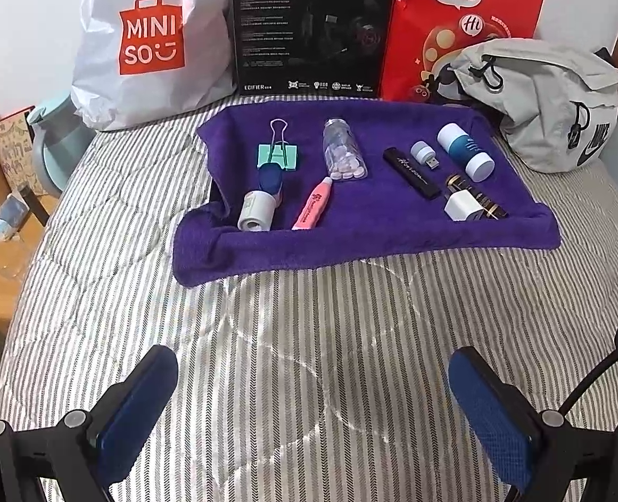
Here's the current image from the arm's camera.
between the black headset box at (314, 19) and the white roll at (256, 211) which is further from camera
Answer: The black headset box lies farther out.
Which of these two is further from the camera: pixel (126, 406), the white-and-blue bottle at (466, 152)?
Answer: The white-and-blue bottle at (466, 152) is deeper.
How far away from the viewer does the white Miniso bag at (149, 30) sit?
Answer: About 28.3cm from the camera.
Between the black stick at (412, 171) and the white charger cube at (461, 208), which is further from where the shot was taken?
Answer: The black stick, it's more distant.
